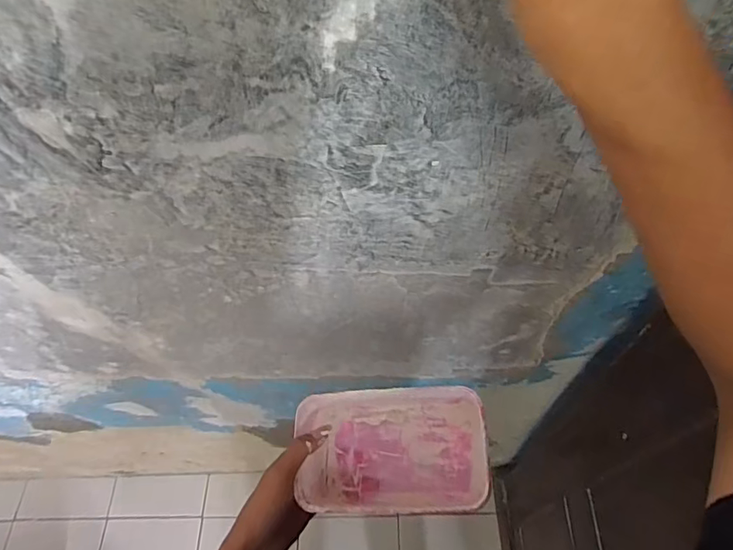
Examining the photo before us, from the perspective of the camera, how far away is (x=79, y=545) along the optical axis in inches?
61.13

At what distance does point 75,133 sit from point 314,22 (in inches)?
8.98

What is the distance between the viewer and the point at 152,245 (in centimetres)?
55.1

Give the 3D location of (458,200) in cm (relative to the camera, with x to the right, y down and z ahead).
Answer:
(9.3, -7.5, 50.1)

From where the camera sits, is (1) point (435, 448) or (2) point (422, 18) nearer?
(2) point (422, 18)

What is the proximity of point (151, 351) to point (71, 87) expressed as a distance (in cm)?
49.5

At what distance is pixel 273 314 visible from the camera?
0.689 m

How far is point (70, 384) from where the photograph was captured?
915 mm

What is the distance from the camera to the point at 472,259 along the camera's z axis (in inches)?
23.12

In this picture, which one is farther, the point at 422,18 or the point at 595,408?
the point at 595,408

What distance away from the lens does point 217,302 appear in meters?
0.660

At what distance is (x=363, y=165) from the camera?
1.500 feet

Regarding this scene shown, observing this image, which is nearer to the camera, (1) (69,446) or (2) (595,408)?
(2) (595,408)

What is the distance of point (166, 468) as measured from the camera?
62.67 inches

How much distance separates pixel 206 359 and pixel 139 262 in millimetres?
281

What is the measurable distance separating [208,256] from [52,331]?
341 mm

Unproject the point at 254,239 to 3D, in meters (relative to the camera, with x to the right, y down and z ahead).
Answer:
(-0.124, -0.039, 0.549)

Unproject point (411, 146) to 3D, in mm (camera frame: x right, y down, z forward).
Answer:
(39, -113, 440)

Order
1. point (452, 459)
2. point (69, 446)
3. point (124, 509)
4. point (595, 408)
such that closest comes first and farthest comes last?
point (452, 459), point (595, 408), point (69, 446), point (124, 509)

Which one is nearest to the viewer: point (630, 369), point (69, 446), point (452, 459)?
point (452, 459)

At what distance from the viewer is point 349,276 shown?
24.08 inches

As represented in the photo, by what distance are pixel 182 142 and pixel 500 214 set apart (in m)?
0.318

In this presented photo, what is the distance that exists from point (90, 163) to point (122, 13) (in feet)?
0.518
